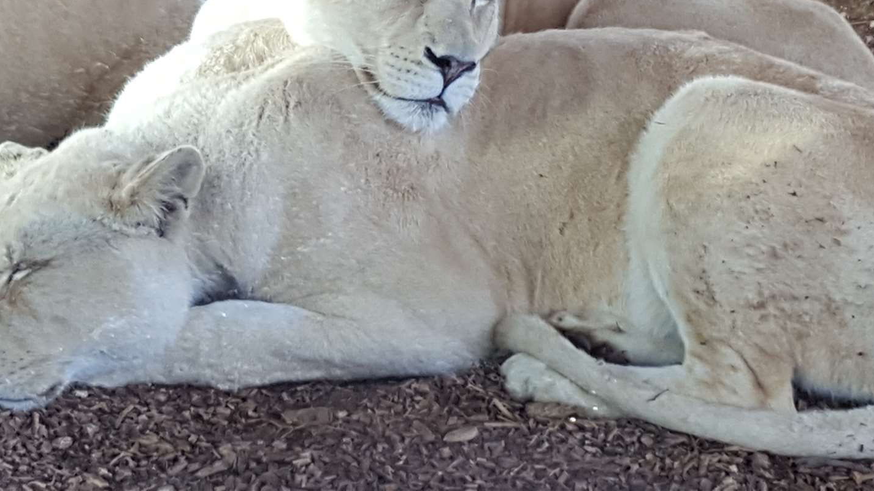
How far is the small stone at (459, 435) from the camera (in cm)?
448.0
